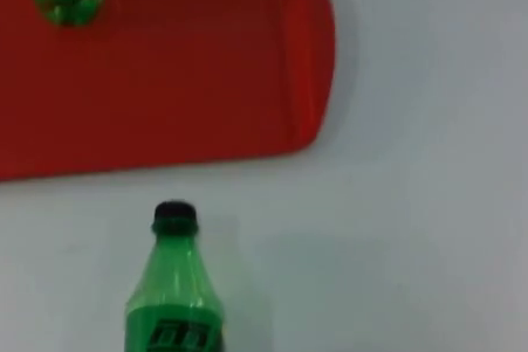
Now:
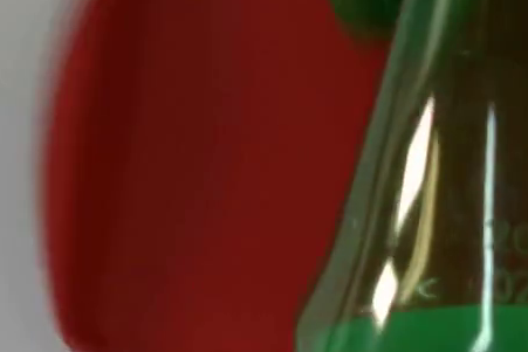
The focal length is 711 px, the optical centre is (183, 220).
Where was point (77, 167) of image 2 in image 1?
out of view
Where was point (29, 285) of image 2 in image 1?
out of view
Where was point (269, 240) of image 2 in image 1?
out of view
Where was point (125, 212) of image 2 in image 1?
out of view
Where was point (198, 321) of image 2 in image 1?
out of view
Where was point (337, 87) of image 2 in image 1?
[33, 17]
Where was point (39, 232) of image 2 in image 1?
out of view
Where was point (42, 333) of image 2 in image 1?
out of view
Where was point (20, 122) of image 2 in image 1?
out of view
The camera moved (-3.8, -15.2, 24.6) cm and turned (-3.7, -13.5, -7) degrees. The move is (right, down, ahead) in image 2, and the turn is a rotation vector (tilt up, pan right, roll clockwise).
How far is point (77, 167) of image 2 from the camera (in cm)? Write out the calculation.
Same point in image 1: out of view, so can't triangulate
Estimated depth ≈ 37.6 cm
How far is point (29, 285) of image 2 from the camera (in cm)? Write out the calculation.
Same point in image 1: out of view, so can't triangulate
Estimated depth ≈ 38.2 cm
